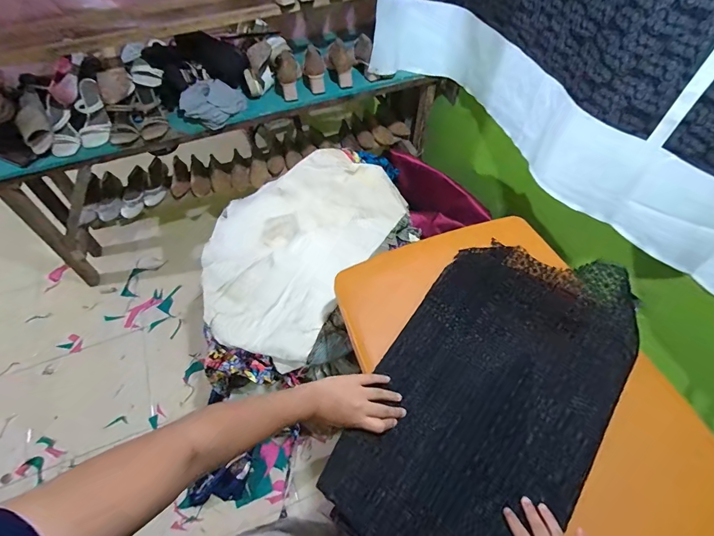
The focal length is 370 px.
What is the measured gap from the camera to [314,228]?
96.6cm

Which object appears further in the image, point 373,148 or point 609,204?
point 373,148

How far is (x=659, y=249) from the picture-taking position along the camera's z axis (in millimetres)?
905

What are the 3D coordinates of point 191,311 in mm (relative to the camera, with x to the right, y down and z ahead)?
(-698, 182, 1567)

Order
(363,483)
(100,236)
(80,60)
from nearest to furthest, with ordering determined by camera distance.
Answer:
1. (363,483)
2. (80,60)
3. (100,236)

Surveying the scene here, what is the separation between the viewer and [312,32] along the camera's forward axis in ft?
5.051

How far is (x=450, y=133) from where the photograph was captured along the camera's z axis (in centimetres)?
158.4

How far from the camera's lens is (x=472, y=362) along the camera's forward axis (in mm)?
624

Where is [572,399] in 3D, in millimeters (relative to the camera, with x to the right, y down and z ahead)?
(342, 209, 590)

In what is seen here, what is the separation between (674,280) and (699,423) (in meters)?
0.576

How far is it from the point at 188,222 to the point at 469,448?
5.825 ft

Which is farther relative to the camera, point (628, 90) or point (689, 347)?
point (689, 347)

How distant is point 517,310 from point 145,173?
155.7 cm

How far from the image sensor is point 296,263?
0.927 meters

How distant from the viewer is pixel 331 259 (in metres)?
0.936

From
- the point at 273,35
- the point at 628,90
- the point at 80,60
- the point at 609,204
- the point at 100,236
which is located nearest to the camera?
the point at 628,90

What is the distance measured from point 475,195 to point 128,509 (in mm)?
1515

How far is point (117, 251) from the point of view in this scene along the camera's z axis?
68.82 inches

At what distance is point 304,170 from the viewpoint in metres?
1.072

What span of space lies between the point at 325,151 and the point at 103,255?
126.5 cm

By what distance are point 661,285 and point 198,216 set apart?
1.909 m

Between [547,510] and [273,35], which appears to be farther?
[273,35]

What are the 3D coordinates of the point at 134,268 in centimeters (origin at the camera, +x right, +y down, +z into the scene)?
(-101.5, 0.4, 170.0)
